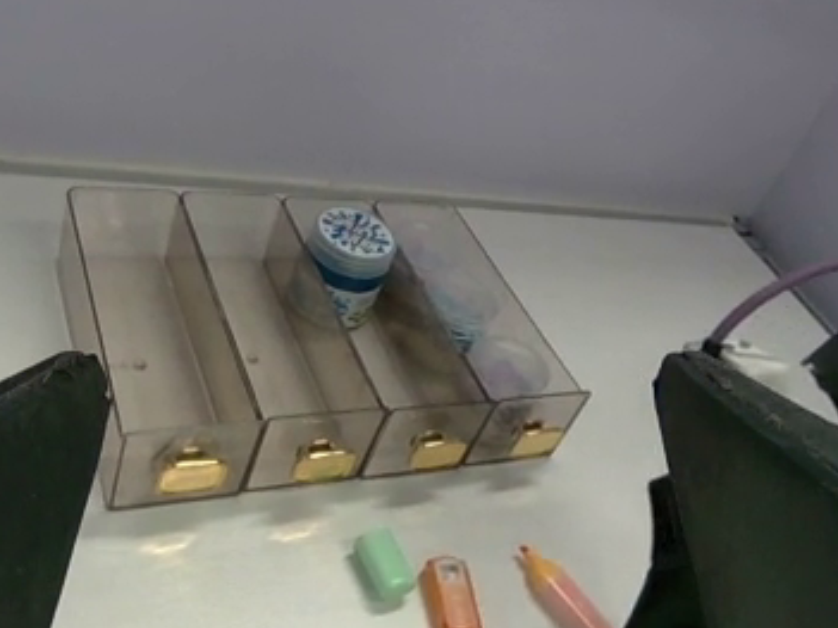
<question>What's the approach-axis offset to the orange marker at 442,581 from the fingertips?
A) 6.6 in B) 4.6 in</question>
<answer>B</answer>
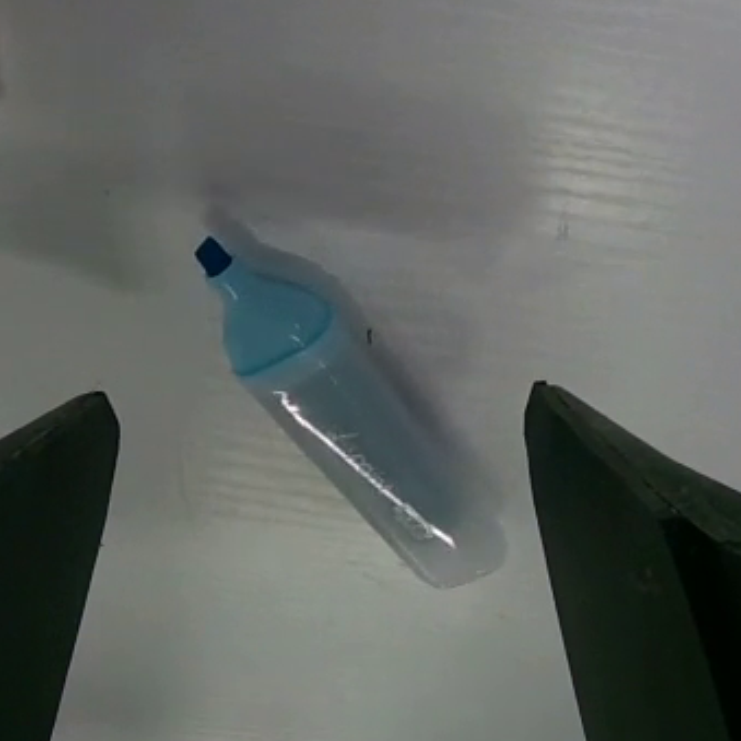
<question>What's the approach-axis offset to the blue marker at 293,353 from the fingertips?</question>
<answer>0.6 in.</answer>
